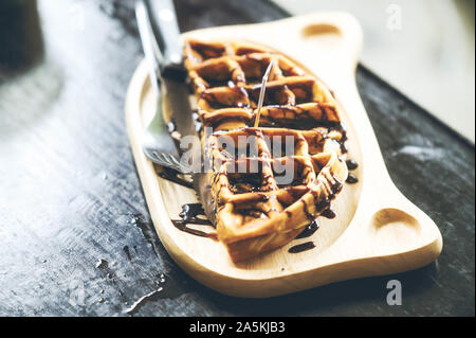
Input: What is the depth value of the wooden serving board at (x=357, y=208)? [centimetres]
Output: About 45.8 cm from the camera.
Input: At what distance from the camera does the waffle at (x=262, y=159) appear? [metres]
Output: I'd estimate 0.435 m.
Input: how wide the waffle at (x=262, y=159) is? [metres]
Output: I'd put it at 0.089 m.
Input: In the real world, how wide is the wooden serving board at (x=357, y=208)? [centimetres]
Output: 17.9 cm, roughly.
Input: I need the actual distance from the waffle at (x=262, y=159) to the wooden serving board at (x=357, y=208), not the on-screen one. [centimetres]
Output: Approximately 7.2 cm.
